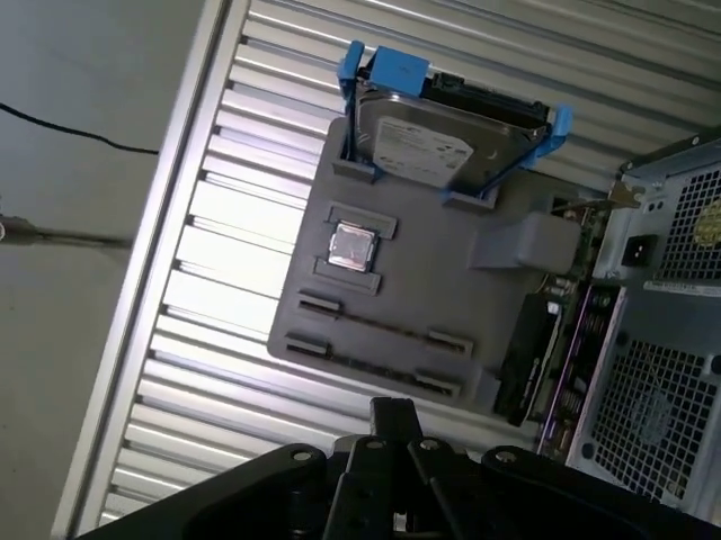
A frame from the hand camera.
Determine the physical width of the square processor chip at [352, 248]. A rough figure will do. It measures about 36 millimetres.
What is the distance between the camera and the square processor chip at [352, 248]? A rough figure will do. It's 355 millimetres away.
